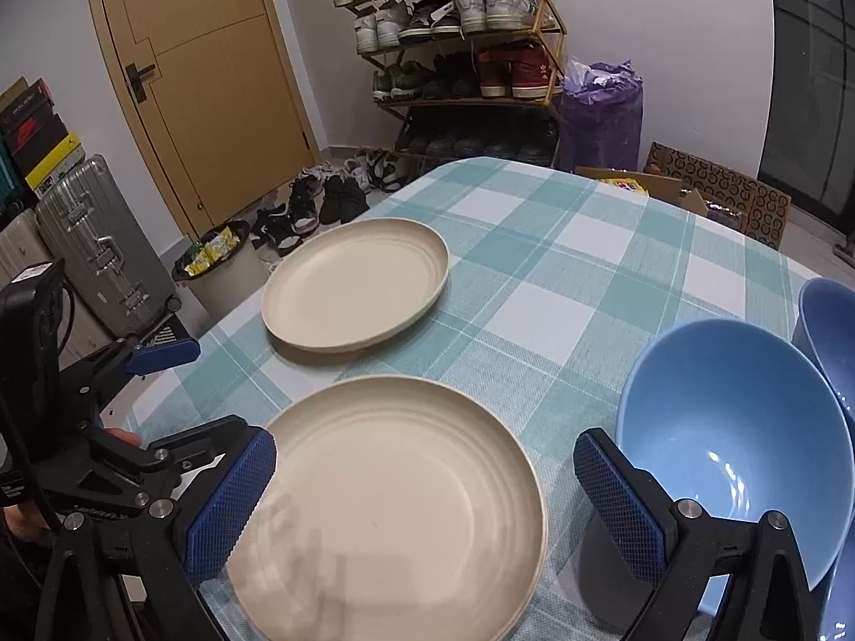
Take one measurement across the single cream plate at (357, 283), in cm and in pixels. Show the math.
Physical size ~ 19.5 cm
Edge pixels: (263, 322), (448, 250)
Size in the image = sqrt((448 - 263)**2 + (322 - 250)**2) = 199 px
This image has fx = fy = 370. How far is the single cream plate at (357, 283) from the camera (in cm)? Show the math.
Distance = focal length * physical size / size in the image = 370 * 19.5 / 199 = 36.3 cm
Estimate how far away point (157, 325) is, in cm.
117.2
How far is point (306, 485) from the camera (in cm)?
22.9
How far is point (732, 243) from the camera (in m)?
0.330
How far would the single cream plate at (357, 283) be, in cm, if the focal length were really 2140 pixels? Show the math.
Distance = focal length * physical size / size in the image = 2140 * 19.5 / 199 = 209.7 cm
